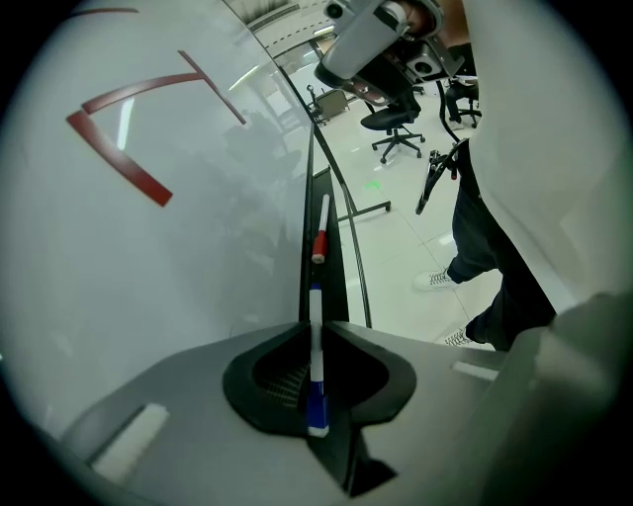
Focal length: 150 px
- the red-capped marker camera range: 19.0 centimetres.
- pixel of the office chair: (396, 124)
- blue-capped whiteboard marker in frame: Yes.
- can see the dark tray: Yes.
